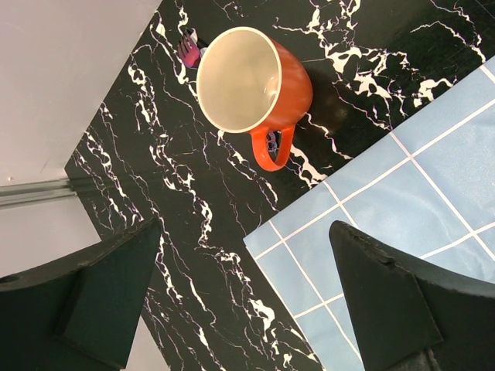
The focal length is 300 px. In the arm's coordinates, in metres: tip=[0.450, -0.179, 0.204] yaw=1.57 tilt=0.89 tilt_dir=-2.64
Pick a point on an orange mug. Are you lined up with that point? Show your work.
Orange mug: at (253, 86)
Spot straight below the gripper: (339, 190)
Gap right in the picture ≈ -0.089 m
Gap up in the picture ≈ 0.107 m
Picture right, in the arm's axes = (cos(yaw), sin(yaw)) = (cos(1.57), sin(1.57)) = (0.001, 1.000)
Picture up, in the arm's axes = (-sin(yaw), cos(yaw)) = (-1.000, 0.001)
Move = gap right · picture right + gap up · picture up = -0.089 · (0.001, 1.000) + 0.107 · (-1.000, 0.001) = (-0.107, -0.089) m
Target = tip + move = (0.450, -0.179) + (-0.107, -0.089) = (0.343, -0.268) m
Length of the move = √((-0.107)² + (-0.089)²) = 0.139 m
Lined up (within 0.02 m)? 0.139 ≥ 0.02, so no
